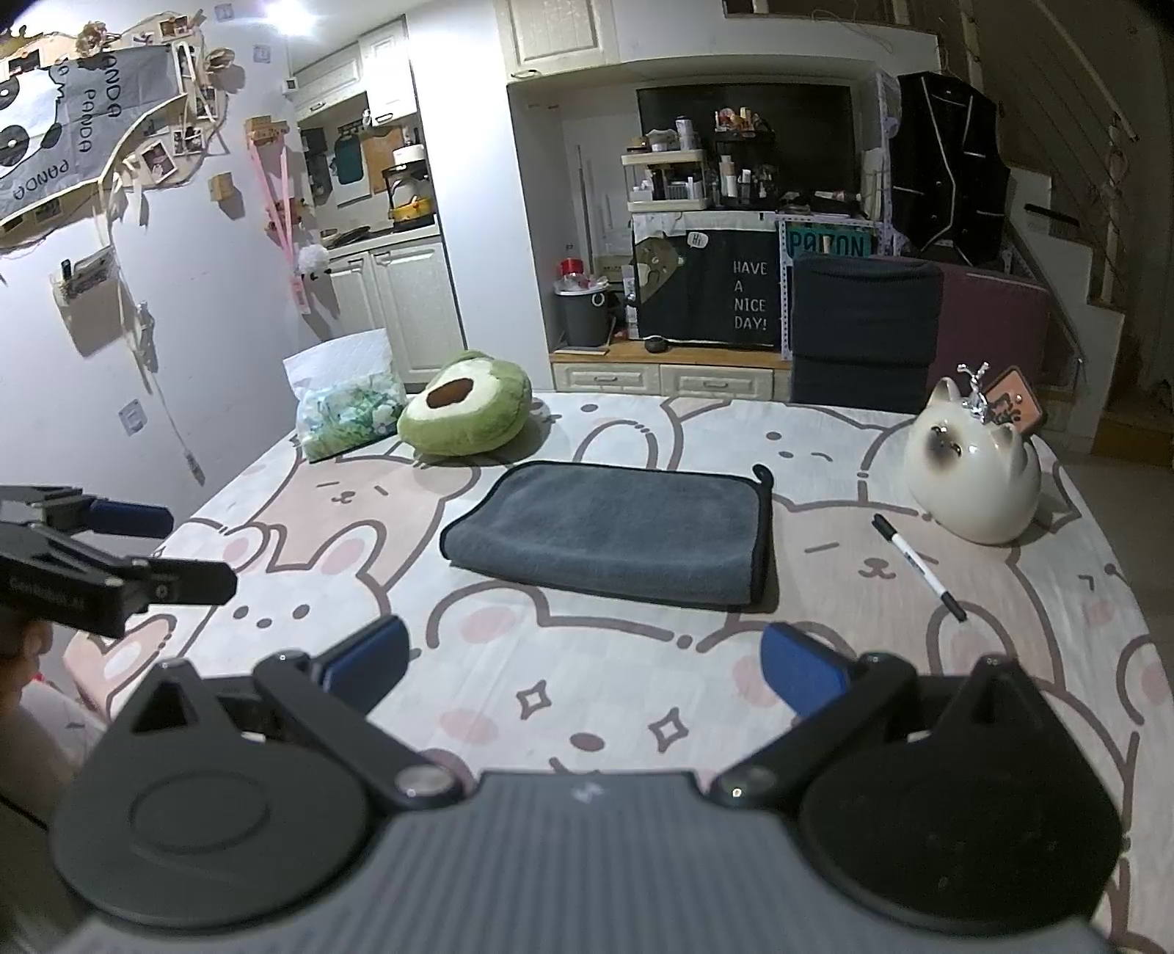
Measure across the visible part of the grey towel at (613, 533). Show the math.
Actual span ≈ 31.2 cm
Edges: (442, 531), (770, 536)
Span in pixels = √((770 − 442)² + (536 − 531)²) = 328 px
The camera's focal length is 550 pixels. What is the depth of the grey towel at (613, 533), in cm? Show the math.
Distance from the camera = focal length × actual span ÷ span in pixels = 550 × 31.2 ÷ 328 = 52.3 cm
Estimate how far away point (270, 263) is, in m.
1.064
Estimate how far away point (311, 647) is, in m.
0.454
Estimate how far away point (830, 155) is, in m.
1.862
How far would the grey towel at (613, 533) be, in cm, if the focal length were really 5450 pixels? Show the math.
Distance from the camera = focal length × actual span ÷ span in pixels = 5450 × 31.2 ÷ 328 = 518.4 cm
